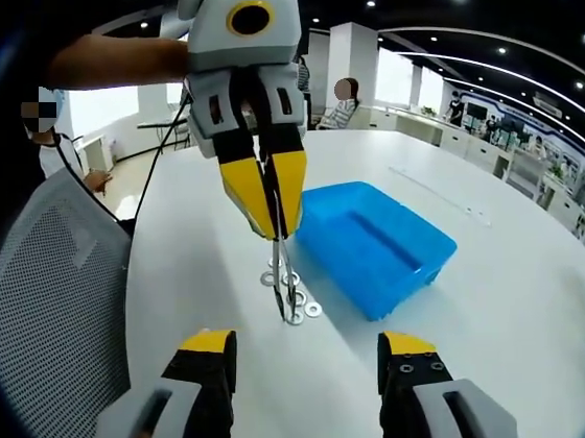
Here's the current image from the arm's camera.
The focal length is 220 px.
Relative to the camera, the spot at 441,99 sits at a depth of 4485 millimetres.
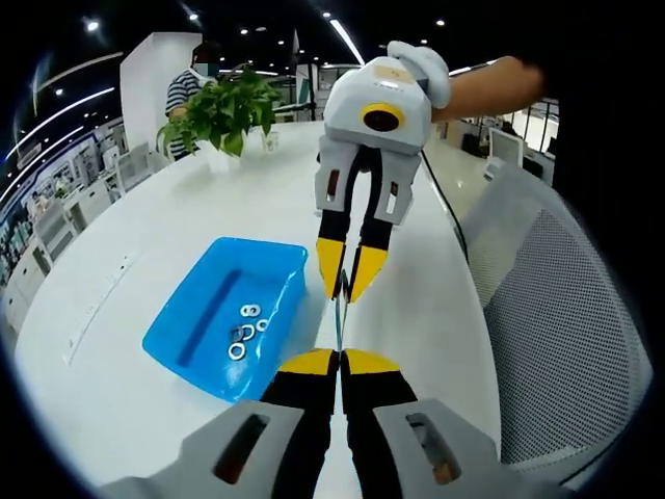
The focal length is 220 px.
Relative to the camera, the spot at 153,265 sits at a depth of 279 millimetres.
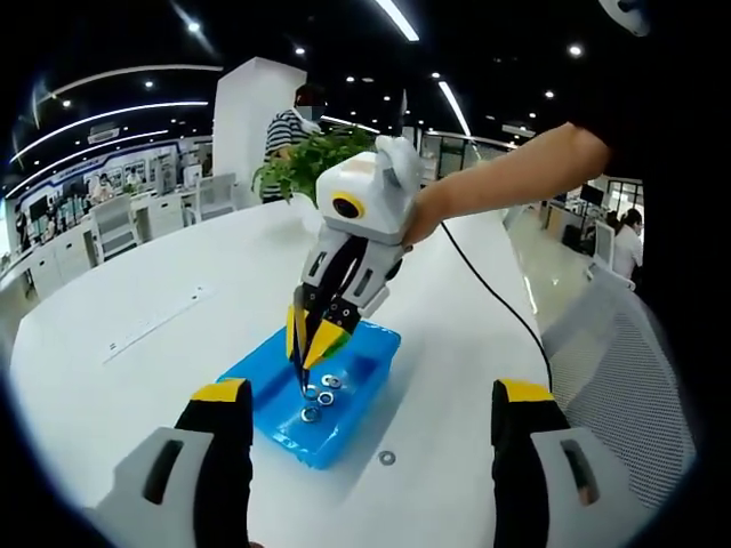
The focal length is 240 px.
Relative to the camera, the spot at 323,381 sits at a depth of 248 millimetres.
